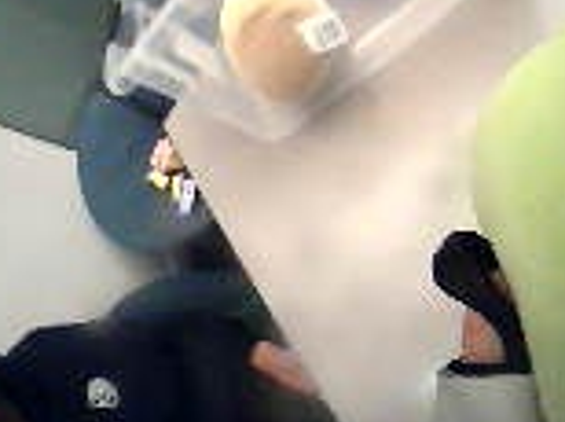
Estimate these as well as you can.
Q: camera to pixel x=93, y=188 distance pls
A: 104.9cm
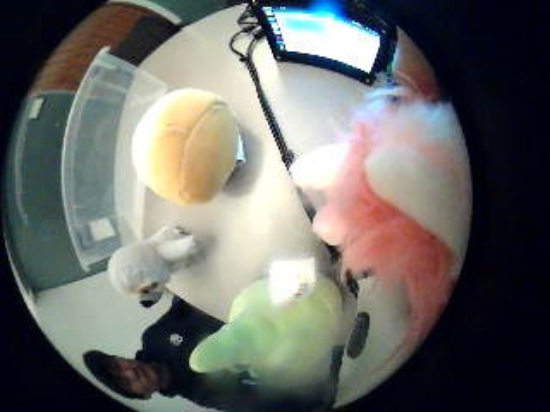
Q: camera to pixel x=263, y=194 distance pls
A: 16.4cm
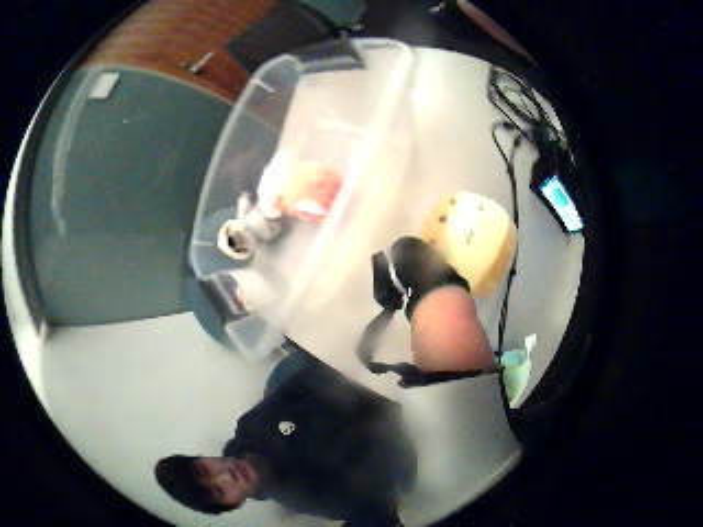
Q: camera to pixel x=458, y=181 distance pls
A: 20.0cm
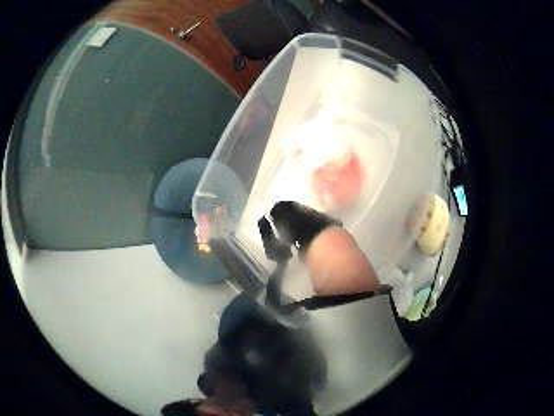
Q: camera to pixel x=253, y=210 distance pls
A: 30.6cm
